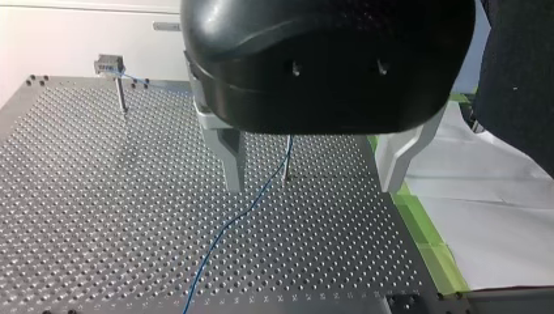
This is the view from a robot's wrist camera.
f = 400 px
Relative to the camera, the perforated metal tabletop at (98, 216) sits at a depth of 638 mm.
The vector from the spot at pixel (20, 60) to the perforated metal tabletop at (98, 216) has a length of 1075 mm.
The spot at pixel (190, 152) is at a depth of 797 mm.
The z-distance from the camera to the spot at pixel (387, 298) is 561 mm.
In this image, the depth of the spot at pixel (157, 13) is roughly 1360 mm.
The distance between the lens and the spot at pixel (12, 213) is 623 mm.
